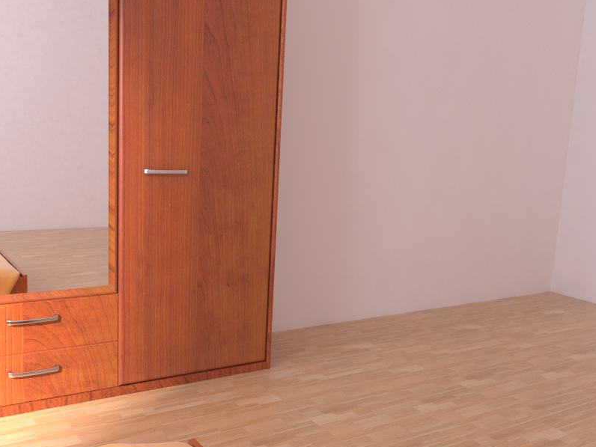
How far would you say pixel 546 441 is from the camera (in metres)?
2.45

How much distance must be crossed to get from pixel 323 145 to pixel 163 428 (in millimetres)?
1787

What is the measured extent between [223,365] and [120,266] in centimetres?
67

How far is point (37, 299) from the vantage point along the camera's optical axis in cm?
242

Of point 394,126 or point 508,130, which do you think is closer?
point 394,126

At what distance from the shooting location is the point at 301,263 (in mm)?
3622

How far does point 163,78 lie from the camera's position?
2564 millimetres

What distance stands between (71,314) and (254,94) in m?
1.15

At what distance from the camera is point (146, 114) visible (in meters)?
2.55

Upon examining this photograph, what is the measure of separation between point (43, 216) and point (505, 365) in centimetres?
224

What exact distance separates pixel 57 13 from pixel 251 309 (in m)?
1.41

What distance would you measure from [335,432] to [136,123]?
1.38 metres

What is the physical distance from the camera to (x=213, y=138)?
2.72 m

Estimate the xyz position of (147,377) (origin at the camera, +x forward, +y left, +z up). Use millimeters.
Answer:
(2709, 618, -635)

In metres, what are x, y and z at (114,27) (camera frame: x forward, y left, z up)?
(2.43, 0.67, 0.71)

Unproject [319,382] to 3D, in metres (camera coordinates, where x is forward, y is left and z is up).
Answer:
(2.90, -0.09, -0.70)

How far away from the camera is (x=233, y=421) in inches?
97.6

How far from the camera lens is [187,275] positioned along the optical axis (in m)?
2.74

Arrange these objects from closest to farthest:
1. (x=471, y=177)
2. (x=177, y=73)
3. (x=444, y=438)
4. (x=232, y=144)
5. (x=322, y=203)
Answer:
1. (x=444, y=438)
2. (x=177, y=73)
3. (x=232, y=144)
4. (x=322, y=203)
5. (x=471, y=177)

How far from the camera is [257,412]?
2567 millimetres

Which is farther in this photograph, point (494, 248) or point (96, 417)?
point (494, 248)

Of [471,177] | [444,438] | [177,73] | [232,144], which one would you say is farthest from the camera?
[471,177]

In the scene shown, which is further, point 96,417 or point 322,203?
point 322,203
